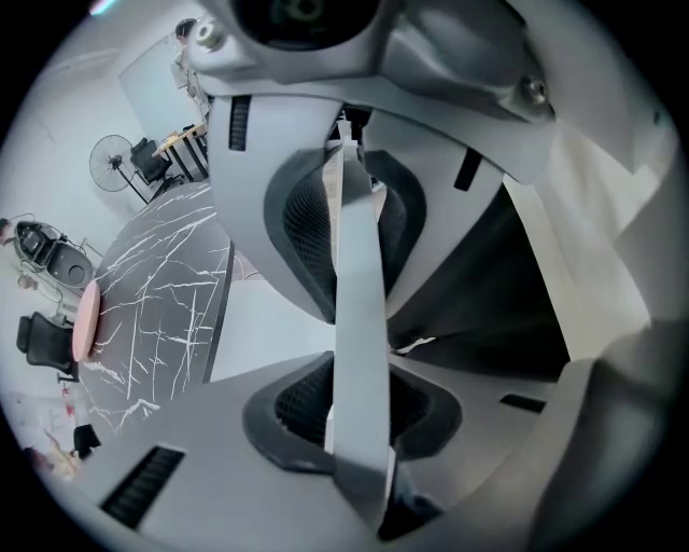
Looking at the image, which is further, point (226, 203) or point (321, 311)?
point (321, 311)

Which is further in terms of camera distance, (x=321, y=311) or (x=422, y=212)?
(x=321, y=311)

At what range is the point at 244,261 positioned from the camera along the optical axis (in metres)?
1.04

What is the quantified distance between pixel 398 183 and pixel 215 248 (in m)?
0.30

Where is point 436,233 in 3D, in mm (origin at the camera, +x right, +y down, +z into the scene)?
(43, -20, 71)

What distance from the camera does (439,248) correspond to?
0.248 feet

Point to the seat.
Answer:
(269, 334)

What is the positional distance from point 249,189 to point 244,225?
0.058 ft

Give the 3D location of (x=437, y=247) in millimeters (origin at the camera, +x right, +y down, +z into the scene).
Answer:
(46, -14, 75)

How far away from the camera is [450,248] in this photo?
0.07 m

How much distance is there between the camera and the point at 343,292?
0.07 meters

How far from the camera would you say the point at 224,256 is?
227 mm

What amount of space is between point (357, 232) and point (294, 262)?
3.8 centimetres

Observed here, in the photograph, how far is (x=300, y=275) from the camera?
0.09 m

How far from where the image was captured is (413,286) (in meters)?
0.10

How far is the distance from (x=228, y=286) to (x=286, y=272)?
0.621 feet

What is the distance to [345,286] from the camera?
7.5 cm

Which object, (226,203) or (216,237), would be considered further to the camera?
(216,237)
